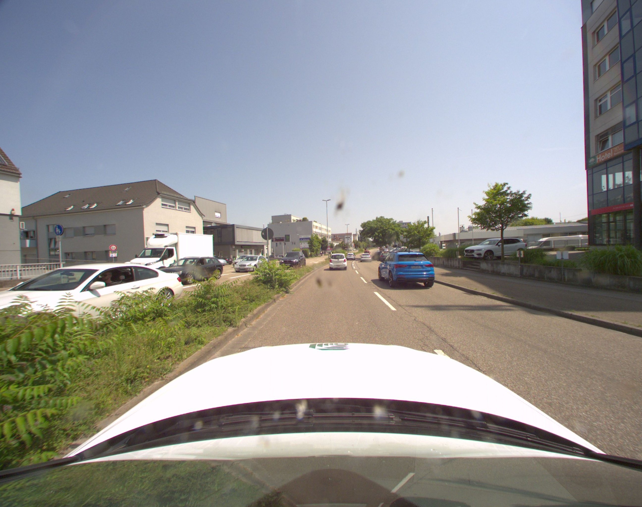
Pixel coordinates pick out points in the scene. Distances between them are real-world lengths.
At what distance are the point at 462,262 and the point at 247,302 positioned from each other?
1721 cm

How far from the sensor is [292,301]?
778cm

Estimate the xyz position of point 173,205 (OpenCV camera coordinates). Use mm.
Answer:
(-21049, -6349, 33278)

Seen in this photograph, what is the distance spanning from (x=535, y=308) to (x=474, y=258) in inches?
516

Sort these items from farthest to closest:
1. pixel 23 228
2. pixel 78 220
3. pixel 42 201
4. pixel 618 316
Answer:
pixel 42 201, pixel 78 220, pixel 23 228, pixel 618 316

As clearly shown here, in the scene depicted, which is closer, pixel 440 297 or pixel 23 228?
pixel 440 297

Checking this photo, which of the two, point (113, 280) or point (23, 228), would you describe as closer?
point (113, 280)

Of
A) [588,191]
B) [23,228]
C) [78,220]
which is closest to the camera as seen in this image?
[23,228]

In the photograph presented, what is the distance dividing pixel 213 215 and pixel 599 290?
5686cm

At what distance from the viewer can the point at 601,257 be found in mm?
8056

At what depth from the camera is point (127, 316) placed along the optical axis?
3.85 metres

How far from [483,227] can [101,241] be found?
4096 centimetres

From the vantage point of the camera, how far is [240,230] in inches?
1842

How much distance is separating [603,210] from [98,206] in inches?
2109

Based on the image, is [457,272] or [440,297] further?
[457,272]

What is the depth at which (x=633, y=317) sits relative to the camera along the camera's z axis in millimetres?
4759

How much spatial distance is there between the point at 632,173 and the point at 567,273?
1430 centimetres

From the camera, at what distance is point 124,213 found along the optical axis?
29.3m

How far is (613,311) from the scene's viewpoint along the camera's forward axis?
204 inches

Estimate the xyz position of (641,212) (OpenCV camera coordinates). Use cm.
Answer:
(2109, -261, 1603)

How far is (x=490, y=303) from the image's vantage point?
6829 millimetres

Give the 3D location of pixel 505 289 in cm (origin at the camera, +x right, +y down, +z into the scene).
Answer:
(632, 129, 842)

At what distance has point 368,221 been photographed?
5740 centimetres
